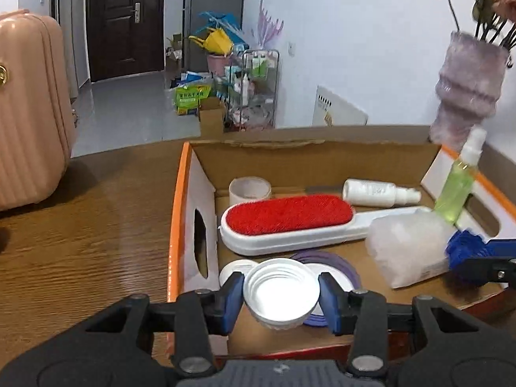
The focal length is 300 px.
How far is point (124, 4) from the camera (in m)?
2.995
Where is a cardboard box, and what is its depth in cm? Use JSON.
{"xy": [177, 214], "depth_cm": 19.3}
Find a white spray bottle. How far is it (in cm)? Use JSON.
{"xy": [379, 191], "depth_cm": 32.2}
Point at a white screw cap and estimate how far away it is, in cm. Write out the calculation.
Pixel: (280, 294)
Edge pixels: (255, 317), (306, 266)
Size in pixels = sqrt((306 - 255)**2 + (317 - 266)**2) = 72 px
Real size ~ 3.5 cm
Distance from the camera = focal length * real size / size in pixels = 300 * 3.5 / 72 = 14.6 cm
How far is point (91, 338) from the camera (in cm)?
6.0
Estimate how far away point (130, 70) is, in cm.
364.7
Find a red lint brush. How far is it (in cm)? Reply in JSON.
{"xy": [287, 225], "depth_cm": 25.7}
